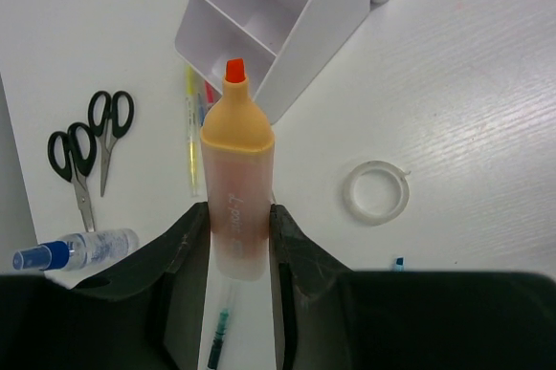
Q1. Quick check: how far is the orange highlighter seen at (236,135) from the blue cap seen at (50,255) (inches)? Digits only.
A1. 9.9

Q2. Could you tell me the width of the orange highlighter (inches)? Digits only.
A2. 0.9

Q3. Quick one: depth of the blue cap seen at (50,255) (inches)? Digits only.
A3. 11.4

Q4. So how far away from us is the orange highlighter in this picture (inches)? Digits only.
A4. 4.3

